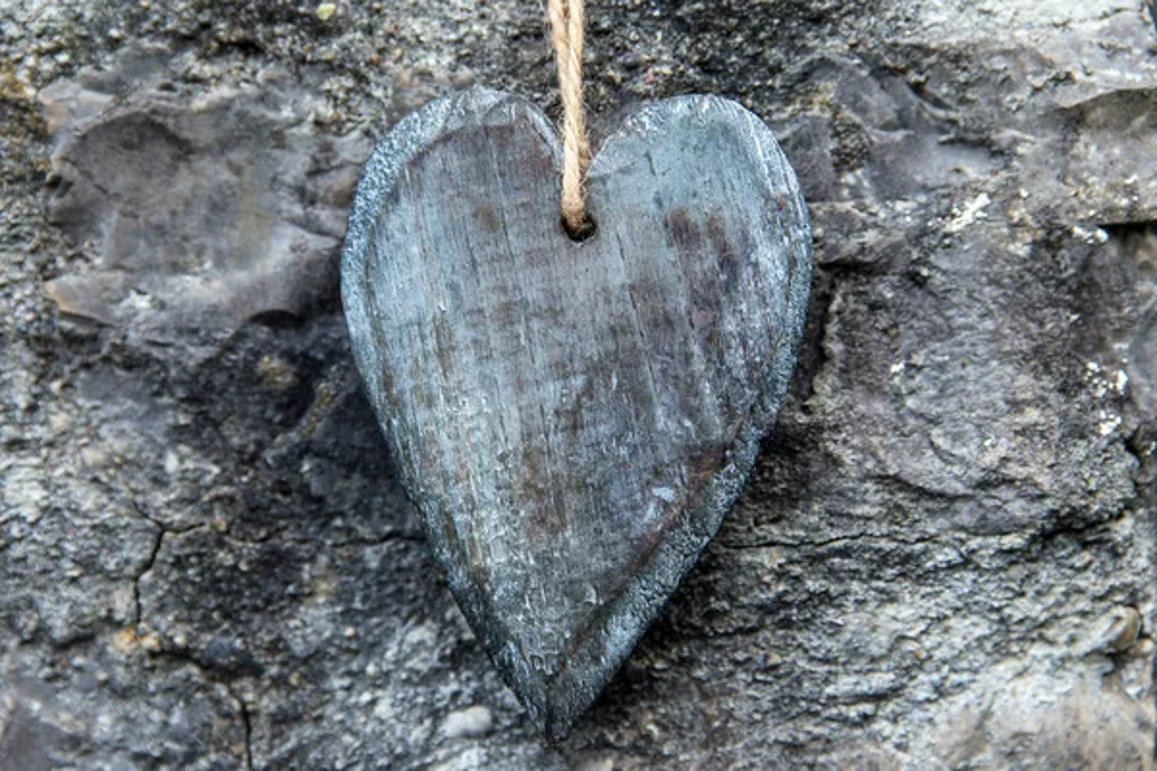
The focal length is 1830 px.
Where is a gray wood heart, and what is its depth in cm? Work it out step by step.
Location: (573, 361)
Edge pixels: (550, 731), (631, 118)
Apparent size = √((631 − 550)² + (731 − 118)²) = 618 px
Real size ≈ 10.0 cm
Depth = focal length × real size / apparent size = 1830 × 10.0 / 618 = 29.6 cm
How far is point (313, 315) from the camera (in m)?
0.316
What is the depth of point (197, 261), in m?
0.314
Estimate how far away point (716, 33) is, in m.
0.315
